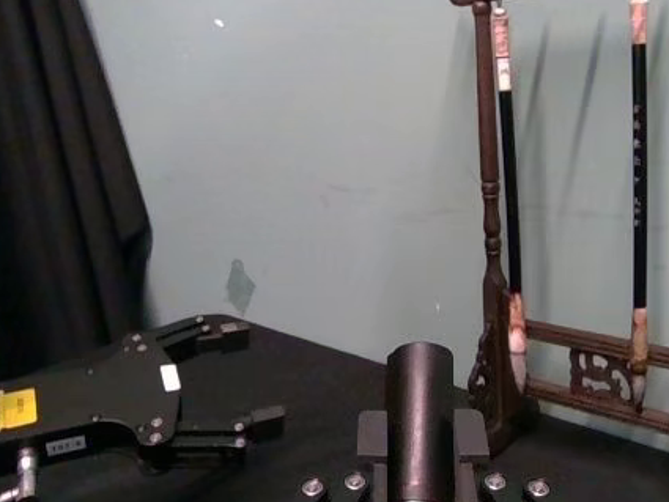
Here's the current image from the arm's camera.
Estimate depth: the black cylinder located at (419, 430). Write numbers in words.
Fifteen centimetres.
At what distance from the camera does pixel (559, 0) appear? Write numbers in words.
Forty-one centimetres.
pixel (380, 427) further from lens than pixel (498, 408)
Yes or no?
No.
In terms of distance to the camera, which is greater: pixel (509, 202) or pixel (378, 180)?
Pixel (378, 180).
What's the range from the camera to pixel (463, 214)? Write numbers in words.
Fifty-two centimetres.
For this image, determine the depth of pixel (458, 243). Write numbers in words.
Fifty-three centimetres.
